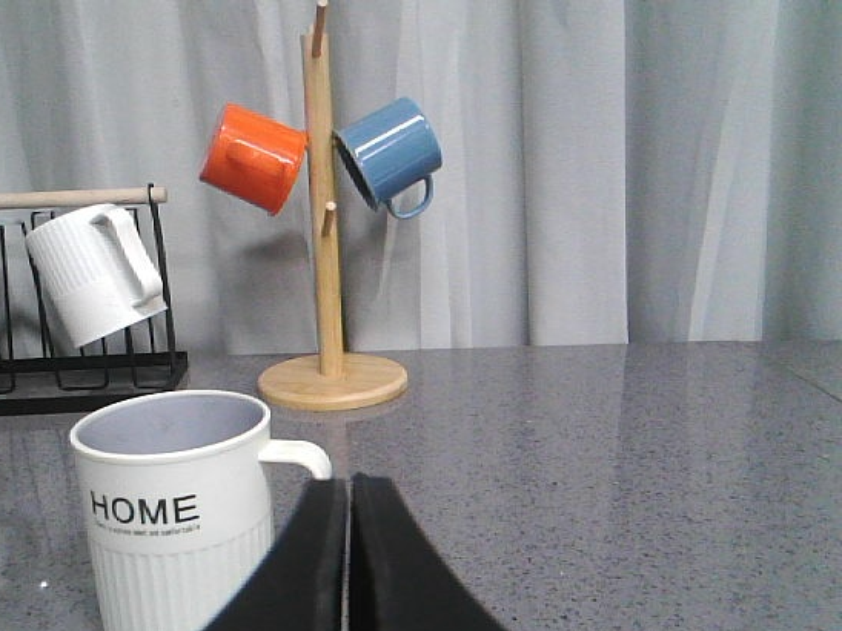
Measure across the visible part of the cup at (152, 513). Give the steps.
Actual span ≈ 10.1 cm
Edge pixels: (95, 584), (247, 395)
Apparent span = sqrt((247 - 95)^2 + (584 - 395)^2) = 243 px
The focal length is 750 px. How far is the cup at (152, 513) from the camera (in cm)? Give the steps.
Depth = focal length * actual span / apparent span = 750 * 10.1 / 243 = 31.2 cm
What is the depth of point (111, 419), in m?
0.343
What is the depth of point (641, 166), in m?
0.744
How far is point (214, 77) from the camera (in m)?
0.748
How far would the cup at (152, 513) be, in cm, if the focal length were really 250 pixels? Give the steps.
Depth = focal length * actual span / apparent span = 250 * 10.1 / 243 = 10.4 cm
